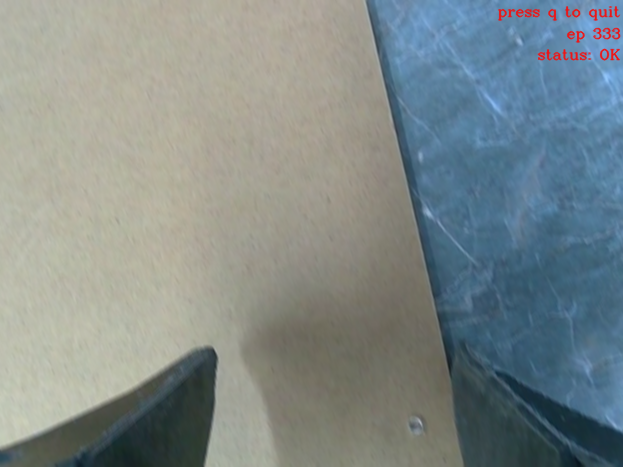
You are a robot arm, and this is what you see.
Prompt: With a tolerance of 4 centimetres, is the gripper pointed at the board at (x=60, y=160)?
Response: no

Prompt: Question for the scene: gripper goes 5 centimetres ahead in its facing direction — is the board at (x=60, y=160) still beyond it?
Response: yes

